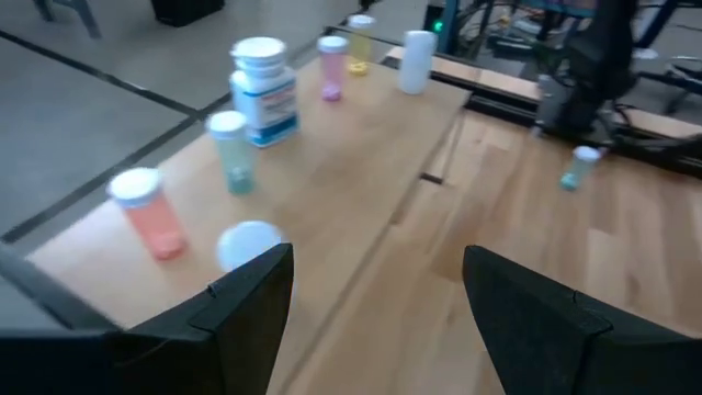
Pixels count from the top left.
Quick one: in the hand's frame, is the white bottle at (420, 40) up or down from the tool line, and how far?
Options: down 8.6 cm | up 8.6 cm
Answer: up 8.6 cm
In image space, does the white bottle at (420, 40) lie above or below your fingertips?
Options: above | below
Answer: above
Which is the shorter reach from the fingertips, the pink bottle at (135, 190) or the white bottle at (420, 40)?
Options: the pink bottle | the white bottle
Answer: the pink bottle
